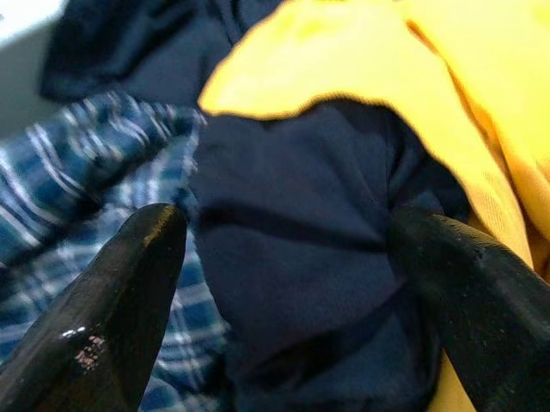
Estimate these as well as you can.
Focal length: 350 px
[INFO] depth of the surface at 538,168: 10 centimeters
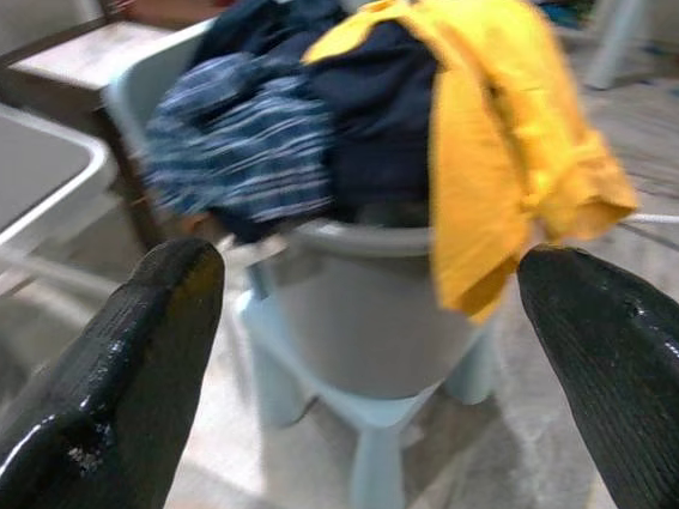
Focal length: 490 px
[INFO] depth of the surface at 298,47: 47 centimeters
